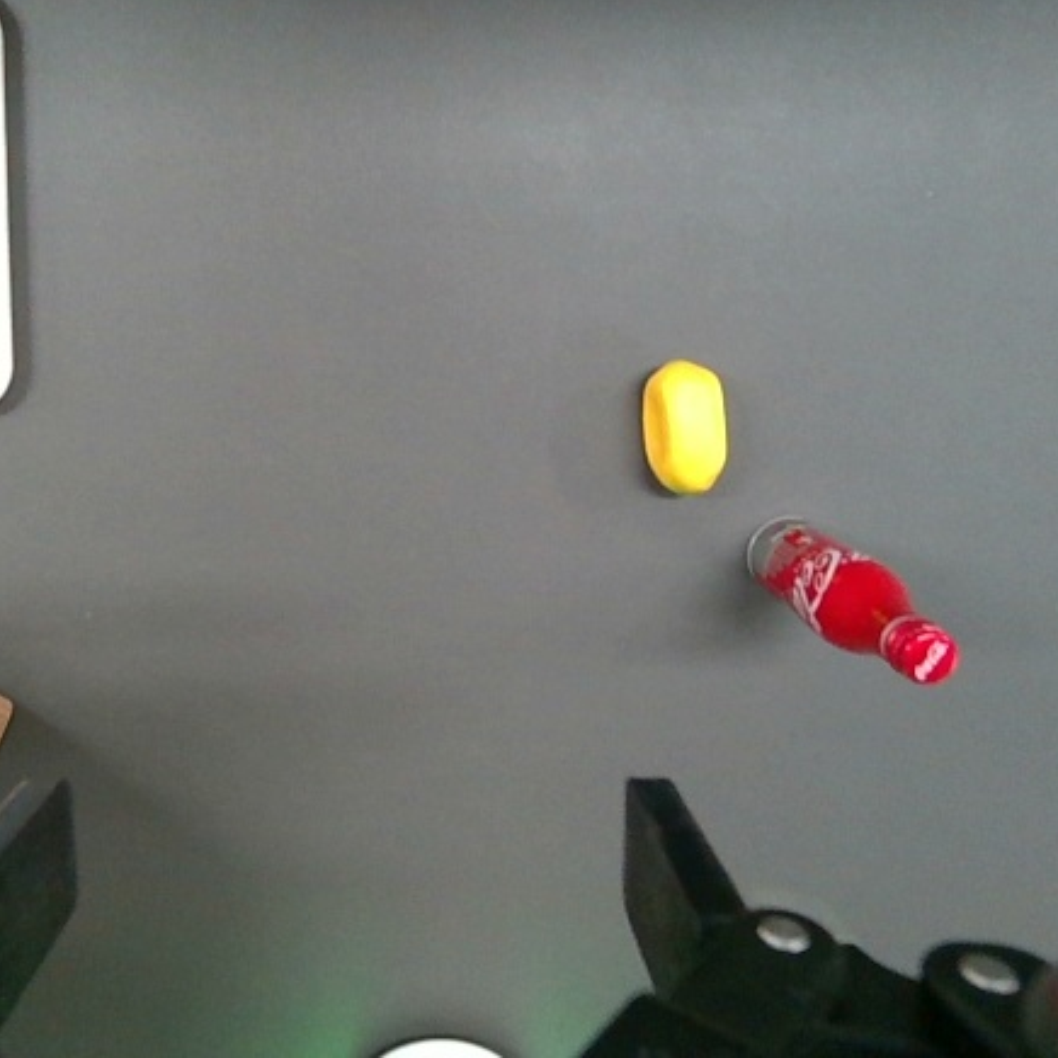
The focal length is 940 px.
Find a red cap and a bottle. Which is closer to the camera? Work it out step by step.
Red cap: at (916, 646), depth ~ 43.1 cm
Bottle: at (848, 595), depth ~ 48.5 cm
Compare the depths: 43.1 < 48.5
Closer: red cap
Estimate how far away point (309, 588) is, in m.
0.62
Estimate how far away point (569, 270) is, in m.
0.58
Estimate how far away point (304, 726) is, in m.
0.64
